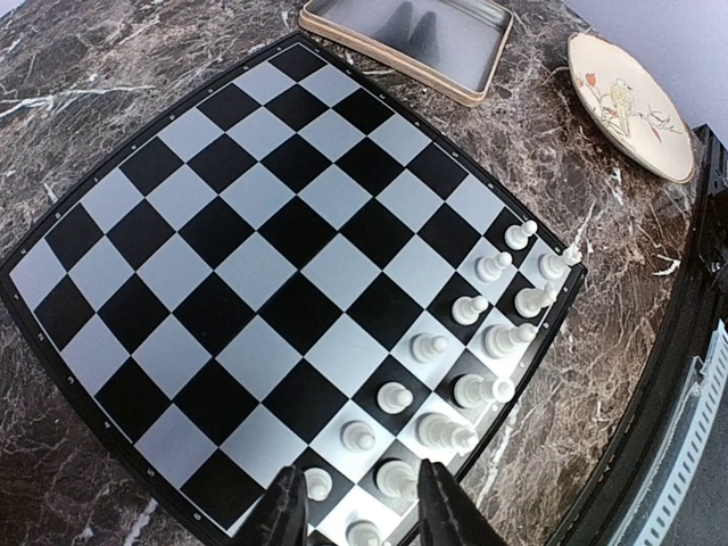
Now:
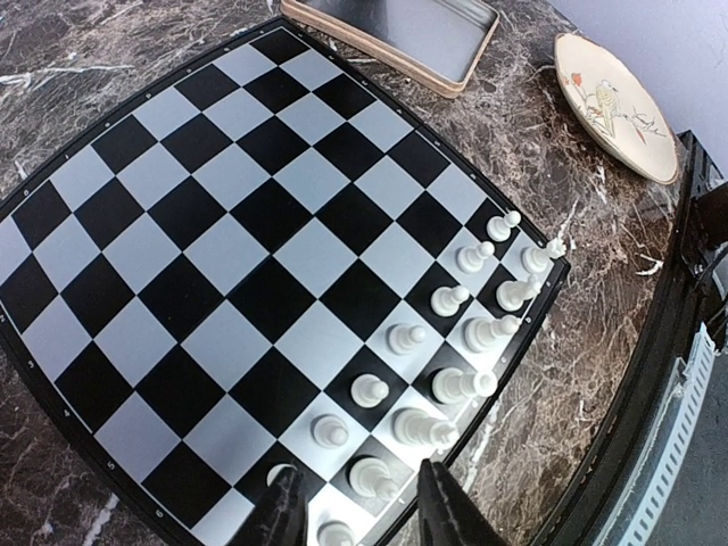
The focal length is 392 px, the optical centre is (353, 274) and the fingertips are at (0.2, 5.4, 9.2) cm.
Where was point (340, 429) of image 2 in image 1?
[367, 434]
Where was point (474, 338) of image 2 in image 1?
[494, 345]
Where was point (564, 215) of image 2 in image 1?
[581, 219]
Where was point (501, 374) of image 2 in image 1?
[519, 379]
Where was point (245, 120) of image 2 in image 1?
[267, 138]
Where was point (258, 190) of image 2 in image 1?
[284, 208]
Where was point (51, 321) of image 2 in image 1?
[89, 338]
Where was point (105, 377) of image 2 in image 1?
[144, 390]
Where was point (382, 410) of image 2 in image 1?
[407, 415]
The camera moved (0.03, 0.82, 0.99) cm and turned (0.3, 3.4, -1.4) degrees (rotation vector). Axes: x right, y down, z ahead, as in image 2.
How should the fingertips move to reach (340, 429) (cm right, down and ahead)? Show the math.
Same point in image 1: (367, 434)
Lens distortion: small
Without the rotation = (367, 434) rotated by (-0.3, -3.4, 1.4) degrees = (340, 436)
Disparity in y = 436 - 429 = 7 px, too small to triangulate
Depth by eye ≈ 16.4 cm
Right of the camera ≈ -0.6 cm
Down from the camera ≈ 6.8 cm
Offset = (right, down, depth) - fingertips = (-0.6, 6.8, 16.4) - (0.2, 5.4, 9.2) = (-0.8, 1.4, 7.2) cm
Between the fingers? no
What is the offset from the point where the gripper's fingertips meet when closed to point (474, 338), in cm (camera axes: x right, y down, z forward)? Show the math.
Same point in image 1: (494, 345)
Lens distortion: too large to triangulate
Depth by eye ≈ 19.8 cm
Right of the camera ≈ 6.4 cm
Down from the camera ≈ 3.4 cm
Offset = (right, down, depth) - fingertips = (6.4, 3.4, 19.8) - (0.2, 5.4, 9.2) = (6.2, -2.0, 10.6) cm
Between the fingers? no
